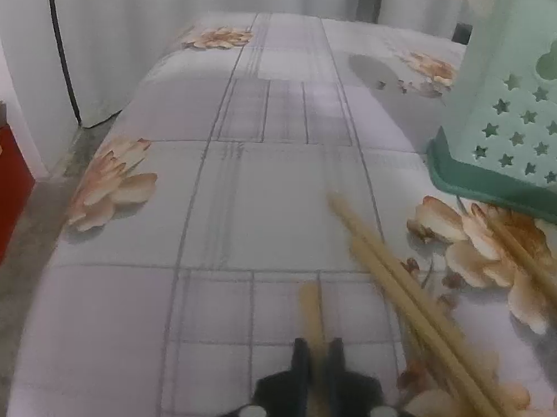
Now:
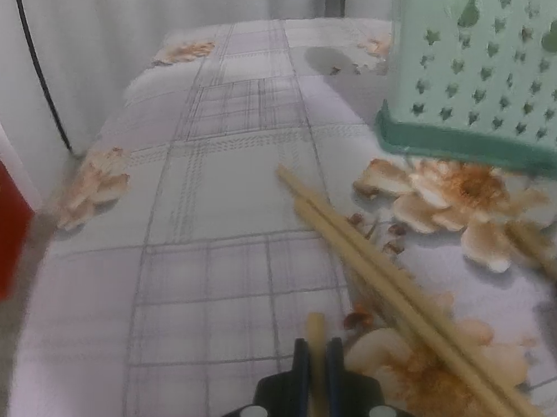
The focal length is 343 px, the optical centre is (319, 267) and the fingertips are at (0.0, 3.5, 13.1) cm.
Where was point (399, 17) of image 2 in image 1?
[479, 52]
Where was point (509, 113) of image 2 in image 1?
out of view
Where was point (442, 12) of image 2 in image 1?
[529, 60]
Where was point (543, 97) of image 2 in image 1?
out of view
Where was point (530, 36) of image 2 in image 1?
out of view
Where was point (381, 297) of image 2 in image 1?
[435, 356]
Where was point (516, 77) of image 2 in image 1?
out of view
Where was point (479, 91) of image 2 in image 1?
[543, 144]
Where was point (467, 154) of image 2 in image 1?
[515, 202]
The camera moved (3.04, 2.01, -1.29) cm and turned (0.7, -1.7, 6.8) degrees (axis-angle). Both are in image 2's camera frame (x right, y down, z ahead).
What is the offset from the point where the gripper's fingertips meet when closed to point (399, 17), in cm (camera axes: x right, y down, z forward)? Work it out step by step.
In image 1: (479, 52)
Lens distortion: too large to triangulate
Estimated depth ≈ 15.5 cm
Right of the camera ≈ 4.6 cm
Down from the camera ≈ -14.4 cm
Offset = (right, down, depth) - fingertips = (4.6, -14.4, 15.5) - (0.0, 3.5, 13.1) = (4.6, -17.9, 2.4) cm
Is that point where the fingertips would close? no
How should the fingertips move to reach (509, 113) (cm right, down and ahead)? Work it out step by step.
In image 1: out of view, so can't triangulate
Estimated depth ≈ 17.9 cm
Right of the camera ≈ 12.2 cm
Down from the camera ≈ -9.9 cm
Offset = (right, down, depth) - fingertips = (12.2, -9.9, 17.9) - (0.0, 3.5, 13.1) = (12.2, -13.4, 4.8) cm
Is that point where the fingertips would close? no
